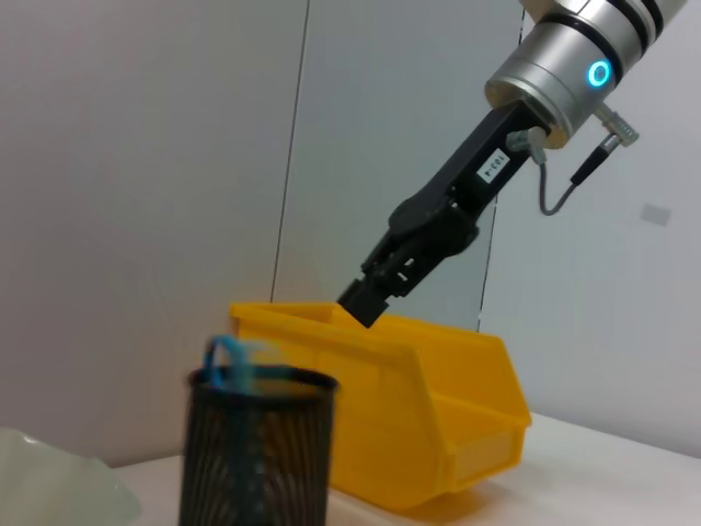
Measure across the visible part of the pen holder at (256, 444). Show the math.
True span ≈ 7.3 cm
Edges: (186, 442), (329, 453)
Span in the image = sqrt((329 - 186)^2 + (453 - 442)^2) = 143 px
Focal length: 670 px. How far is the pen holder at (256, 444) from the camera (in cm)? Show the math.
Distance = focal length * true span / span in the image = 670 * 7.3 / 143 = 34.2 cm
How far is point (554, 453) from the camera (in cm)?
66.0
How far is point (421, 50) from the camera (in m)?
0.704
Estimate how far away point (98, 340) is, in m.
0.460
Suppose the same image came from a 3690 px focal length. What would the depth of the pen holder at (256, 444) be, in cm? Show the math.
Distance = focal length * true span / span in the image = 3690 * 7.3 / 143 = 188.4 cm
